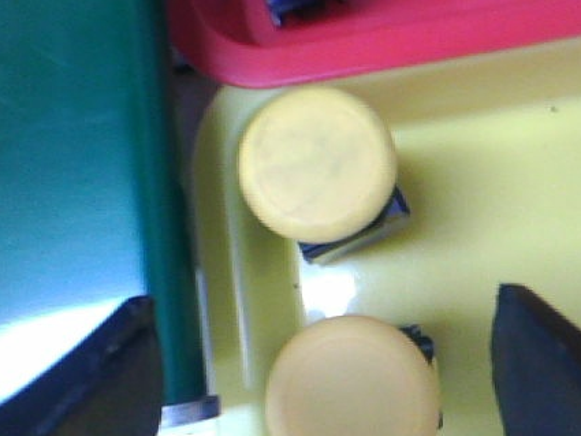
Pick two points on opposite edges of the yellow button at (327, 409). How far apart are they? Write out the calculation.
Physical size ≈ 3.8 cm
Opposite edges: (267, 419), (437, 391)
Size in the image = √((437 − 267)² + (419 − 391)²) = 172 px
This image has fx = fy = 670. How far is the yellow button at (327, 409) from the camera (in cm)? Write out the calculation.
Depth = focal length × physical size / size in the image = 670 × 3.8 / 172 = 14.8 cm
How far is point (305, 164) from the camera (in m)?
0.159
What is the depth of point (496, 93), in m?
0.226
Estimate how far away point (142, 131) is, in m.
0.176
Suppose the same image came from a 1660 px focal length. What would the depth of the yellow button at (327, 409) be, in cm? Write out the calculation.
Depth = focal length × physical size / size in the image = 1660 × 3.8 / 172 = 36.7 cm
